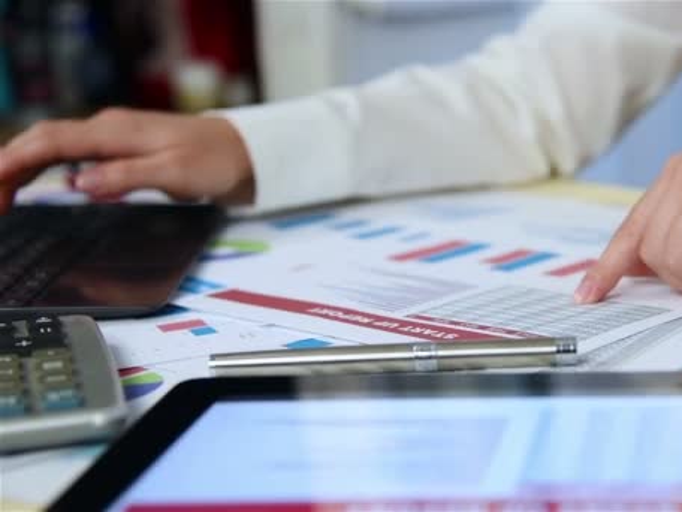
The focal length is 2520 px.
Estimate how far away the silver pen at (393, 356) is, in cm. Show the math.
Edges: (207, 365), (576, 351)
True size across the line of sight ≈ 14.7 cm
Size in pixels = √((576 − 207)² + (365 − 351)²) = 369 px
Distance from the camera = focal length × true size ÷ size in pixels = 2520 × 14.7 ÷ 369 = 100.4 cm
